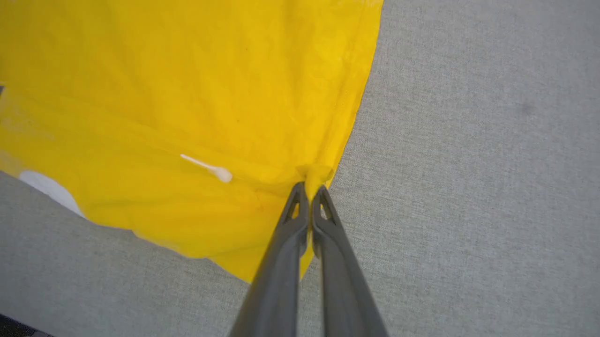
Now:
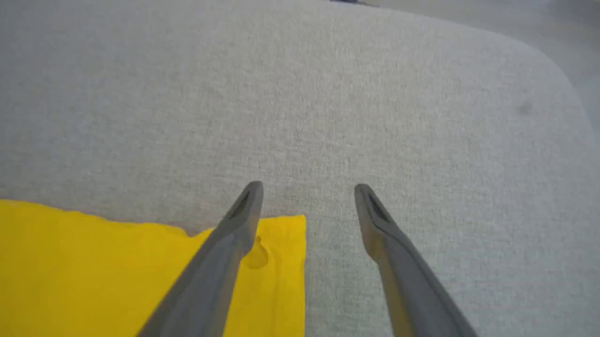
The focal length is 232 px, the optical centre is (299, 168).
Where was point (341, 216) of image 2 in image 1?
[414, 41]
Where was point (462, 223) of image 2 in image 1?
[507, 63]
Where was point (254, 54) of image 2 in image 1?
out of view
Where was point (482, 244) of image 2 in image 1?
[522, 80]
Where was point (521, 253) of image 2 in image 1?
[554, 94]
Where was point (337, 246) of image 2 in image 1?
[410, 58]
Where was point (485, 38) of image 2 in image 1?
out of view
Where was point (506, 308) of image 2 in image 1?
[539, 126]
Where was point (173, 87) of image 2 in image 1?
out of view
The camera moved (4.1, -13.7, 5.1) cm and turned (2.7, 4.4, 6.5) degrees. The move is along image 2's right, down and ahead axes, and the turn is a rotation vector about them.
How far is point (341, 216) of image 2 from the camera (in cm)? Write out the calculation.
Match in image 1: (414, 41)
Lens distortion: small
With the camera's turn undone = (414, 41) rotated by (-2.7, -4.4, -6.5) degrees = (377, 48)
Parallax in y = 48 - 216 = -168 px
Pixels from centre = 48 - 168 = -120 px
Depth = (focal length * move down - pixels from centre * move ahead) / parallax = (232 * (-13.7) - (-120) * 5.1) / (-168) = (-3178.4 - (-612)) / (-168) = -2566.4 / (-168) = 15.3 cm
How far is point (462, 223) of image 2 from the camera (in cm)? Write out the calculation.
Match in image 1: (507, 63)
Lens distortion: too large to triangulate
Estimated depth ≈ 15.6 cm
